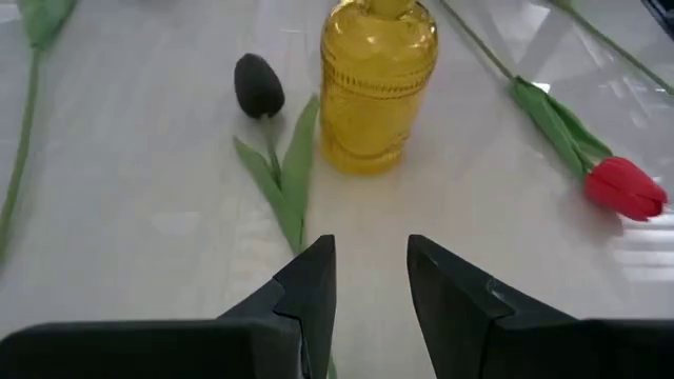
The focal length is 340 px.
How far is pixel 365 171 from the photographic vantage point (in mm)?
244

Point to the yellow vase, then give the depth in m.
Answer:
[378, 84], 0.180 m

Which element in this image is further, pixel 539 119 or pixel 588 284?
pixel 539 119

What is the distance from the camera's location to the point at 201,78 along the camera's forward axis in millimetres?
286

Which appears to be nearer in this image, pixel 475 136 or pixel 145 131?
pixel 145 131

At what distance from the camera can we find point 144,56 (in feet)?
0.96

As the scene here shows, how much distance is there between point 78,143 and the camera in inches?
9.46

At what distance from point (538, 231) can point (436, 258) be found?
0.19 m

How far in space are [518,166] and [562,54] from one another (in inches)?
6.80

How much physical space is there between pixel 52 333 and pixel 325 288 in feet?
0.17

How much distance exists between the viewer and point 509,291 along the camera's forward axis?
0.225 feet

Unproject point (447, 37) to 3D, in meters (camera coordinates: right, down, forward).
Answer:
(0.110, -0.160, 0.348)

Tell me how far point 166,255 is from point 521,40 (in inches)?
15.27

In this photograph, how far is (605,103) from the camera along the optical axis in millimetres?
317

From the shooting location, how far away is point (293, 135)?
0.26m

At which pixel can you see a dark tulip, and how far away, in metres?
[258, 84], 0.245 metres

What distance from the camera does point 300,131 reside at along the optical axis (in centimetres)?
26.1

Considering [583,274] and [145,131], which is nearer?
[583,274]

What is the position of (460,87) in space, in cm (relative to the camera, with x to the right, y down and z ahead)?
(11.0, -9.6, 31.2)
